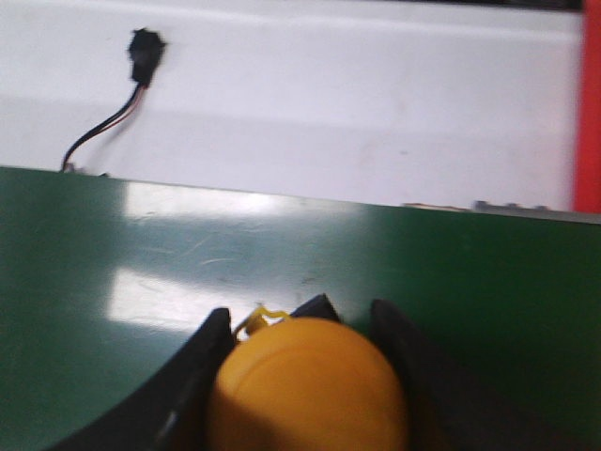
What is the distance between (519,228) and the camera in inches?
8.38

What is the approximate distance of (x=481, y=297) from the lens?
0.681ft

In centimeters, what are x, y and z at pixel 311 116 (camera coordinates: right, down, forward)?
(0.5, -6.8, 31.6)

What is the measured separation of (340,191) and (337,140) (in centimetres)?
3.6

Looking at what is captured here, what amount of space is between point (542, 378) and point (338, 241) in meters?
0.104

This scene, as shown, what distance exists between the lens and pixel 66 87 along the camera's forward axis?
0.343 meters

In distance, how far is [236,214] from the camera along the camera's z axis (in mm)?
231

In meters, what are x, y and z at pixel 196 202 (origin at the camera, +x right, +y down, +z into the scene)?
(-0.055, -0.007, 0.235)

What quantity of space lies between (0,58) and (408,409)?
0.403m

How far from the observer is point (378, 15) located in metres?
0.331

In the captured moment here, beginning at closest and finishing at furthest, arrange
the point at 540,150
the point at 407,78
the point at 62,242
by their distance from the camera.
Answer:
the point at 62,242 < the point at 540,150 < the point at 407,78

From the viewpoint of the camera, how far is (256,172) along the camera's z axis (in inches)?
12.22

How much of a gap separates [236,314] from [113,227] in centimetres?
7.9

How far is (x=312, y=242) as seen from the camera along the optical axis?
22.3 centimetres

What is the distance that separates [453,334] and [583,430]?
0.204ft

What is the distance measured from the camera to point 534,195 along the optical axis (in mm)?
285

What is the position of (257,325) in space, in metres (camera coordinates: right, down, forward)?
(-0.020, 0.047, 0.197)

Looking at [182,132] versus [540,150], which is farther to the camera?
[182,132]

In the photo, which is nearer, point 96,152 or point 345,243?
point 345,243

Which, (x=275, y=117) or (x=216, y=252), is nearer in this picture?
(x=216, y=252)

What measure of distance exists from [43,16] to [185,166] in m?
0.179

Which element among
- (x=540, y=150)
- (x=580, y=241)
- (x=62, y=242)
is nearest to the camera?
(x=580, y=241)

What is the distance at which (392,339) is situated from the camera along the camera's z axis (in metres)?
0.094
